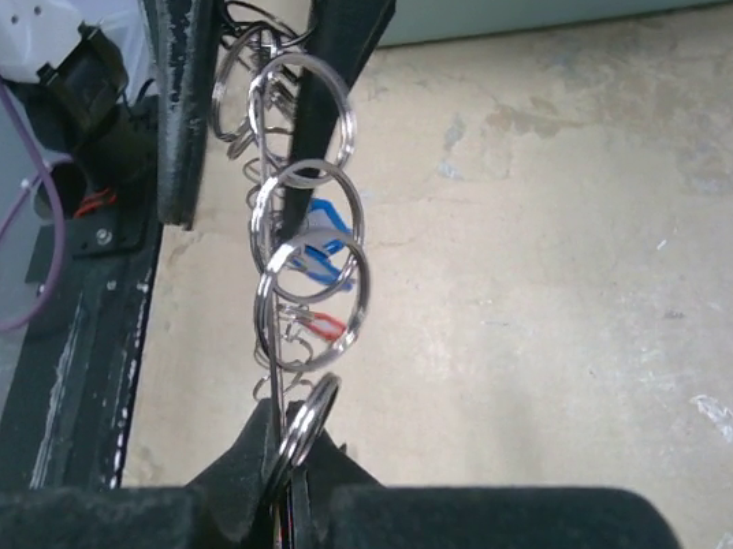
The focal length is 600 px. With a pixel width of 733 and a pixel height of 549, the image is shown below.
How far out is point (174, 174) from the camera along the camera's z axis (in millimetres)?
121

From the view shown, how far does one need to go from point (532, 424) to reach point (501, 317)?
2.94 inches

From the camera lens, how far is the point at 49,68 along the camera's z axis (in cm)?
41.9

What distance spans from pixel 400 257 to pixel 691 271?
18.7 cm

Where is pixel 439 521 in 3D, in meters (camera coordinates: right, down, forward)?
(0.004, 0.014, 0.034)

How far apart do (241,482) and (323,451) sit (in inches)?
0.79

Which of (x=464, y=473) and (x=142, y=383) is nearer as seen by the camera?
(x=464, y=473)

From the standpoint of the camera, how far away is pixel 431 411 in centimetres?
38.2

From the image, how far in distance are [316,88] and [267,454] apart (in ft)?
0.23

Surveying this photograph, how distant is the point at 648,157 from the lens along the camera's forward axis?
17.96 inches

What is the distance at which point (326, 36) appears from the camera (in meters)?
0.12

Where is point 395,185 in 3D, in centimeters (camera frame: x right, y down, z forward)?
(2.2, -7.2, 48.9)

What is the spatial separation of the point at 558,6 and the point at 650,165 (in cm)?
16.8

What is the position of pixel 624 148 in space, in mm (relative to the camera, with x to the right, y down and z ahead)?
(188, -93, 466)

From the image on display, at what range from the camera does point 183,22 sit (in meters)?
0.11

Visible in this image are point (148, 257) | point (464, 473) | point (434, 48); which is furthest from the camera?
point (434, 48)

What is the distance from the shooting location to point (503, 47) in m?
0.55

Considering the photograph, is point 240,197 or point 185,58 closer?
point 185,58

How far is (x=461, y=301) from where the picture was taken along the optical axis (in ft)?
1.38

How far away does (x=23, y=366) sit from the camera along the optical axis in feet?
1.49

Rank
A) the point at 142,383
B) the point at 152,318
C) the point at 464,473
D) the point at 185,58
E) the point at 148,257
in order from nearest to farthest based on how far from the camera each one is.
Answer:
1. the point at 185,58
2. the point at 464,473
3. the point at 142,383
4. the point at 152,318
5. the point at 148,257

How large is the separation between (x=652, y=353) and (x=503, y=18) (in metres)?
0.32

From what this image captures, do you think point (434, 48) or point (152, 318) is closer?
point (152, 318)
